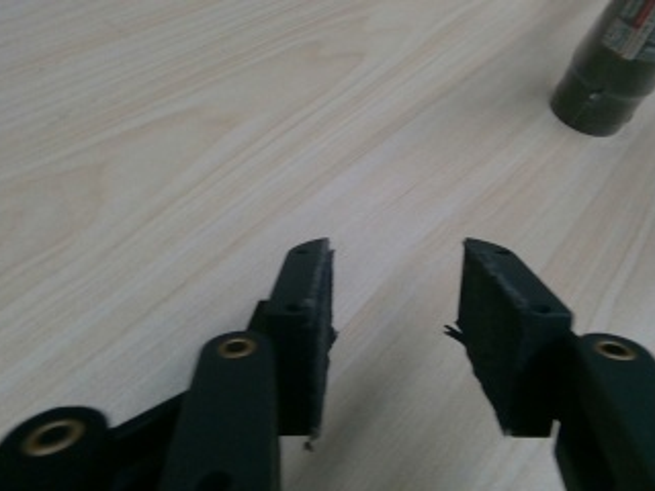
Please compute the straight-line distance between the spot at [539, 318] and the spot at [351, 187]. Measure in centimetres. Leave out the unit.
11.2
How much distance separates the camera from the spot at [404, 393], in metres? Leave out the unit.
0.130
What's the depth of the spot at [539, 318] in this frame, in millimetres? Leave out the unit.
69
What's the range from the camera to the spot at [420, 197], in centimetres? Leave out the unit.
17.3
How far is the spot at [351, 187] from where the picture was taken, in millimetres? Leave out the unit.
173
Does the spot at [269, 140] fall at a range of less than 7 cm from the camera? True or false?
False.
